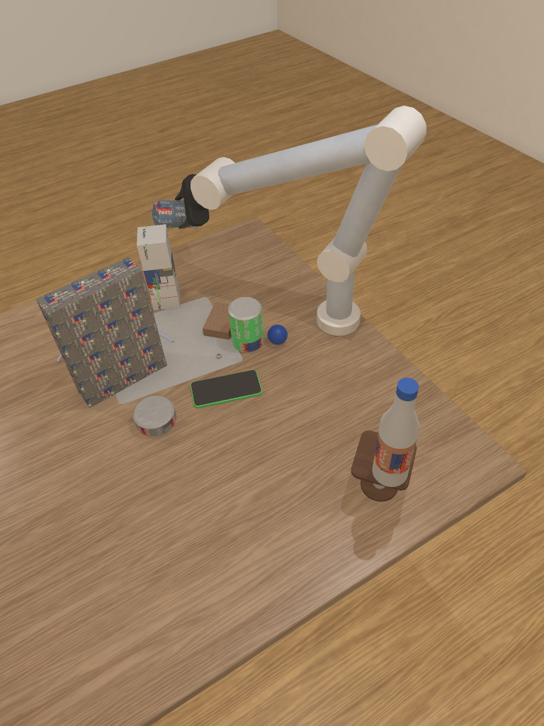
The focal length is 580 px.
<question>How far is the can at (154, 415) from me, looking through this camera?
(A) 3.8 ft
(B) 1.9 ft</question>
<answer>A</answer>
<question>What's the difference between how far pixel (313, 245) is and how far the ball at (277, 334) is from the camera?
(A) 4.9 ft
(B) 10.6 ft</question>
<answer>A</answer>
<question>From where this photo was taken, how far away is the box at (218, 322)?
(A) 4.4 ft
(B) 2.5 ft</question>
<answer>A</answer>
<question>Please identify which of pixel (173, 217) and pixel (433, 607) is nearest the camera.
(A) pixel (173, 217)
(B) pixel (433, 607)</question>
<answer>A</answer>
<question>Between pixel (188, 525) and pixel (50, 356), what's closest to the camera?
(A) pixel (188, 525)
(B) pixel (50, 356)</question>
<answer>A</answer>
